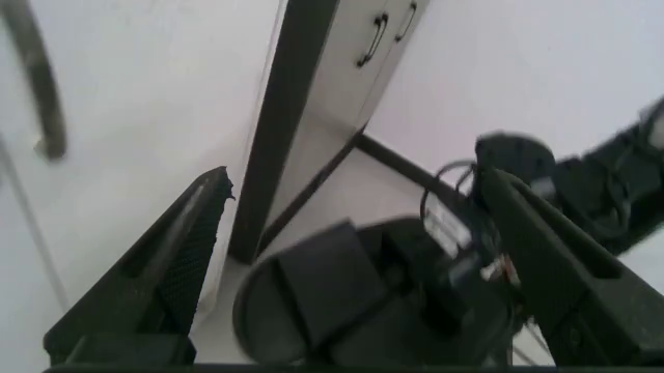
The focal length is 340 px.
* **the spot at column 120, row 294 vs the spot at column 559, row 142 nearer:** spot at column 120, row 294
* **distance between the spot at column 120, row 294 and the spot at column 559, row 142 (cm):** 121.5
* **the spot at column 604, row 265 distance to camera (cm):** 8.2
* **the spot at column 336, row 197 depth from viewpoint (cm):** 120.6
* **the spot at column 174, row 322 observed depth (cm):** 8.6
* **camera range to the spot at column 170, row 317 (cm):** 8.3
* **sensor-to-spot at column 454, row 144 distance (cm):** 117.5
